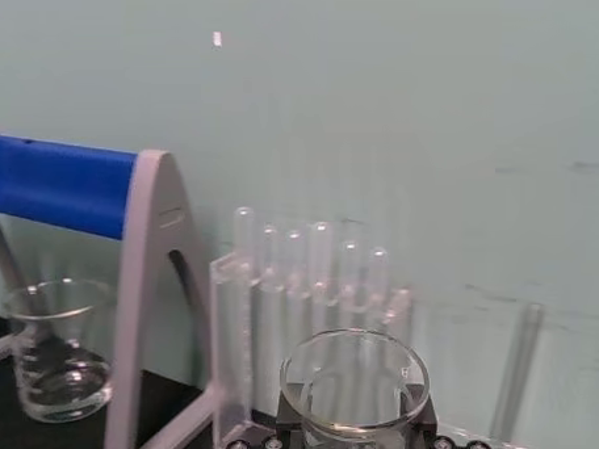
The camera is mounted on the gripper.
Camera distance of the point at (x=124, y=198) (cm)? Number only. 40.8
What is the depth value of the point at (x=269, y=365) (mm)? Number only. 499
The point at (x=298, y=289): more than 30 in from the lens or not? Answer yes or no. No
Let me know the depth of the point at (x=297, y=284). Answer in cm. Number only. 39.8
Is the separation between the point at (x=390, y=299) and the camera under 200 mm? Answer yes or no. No
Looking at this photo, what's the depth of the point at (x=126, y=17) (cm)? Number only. 48.7
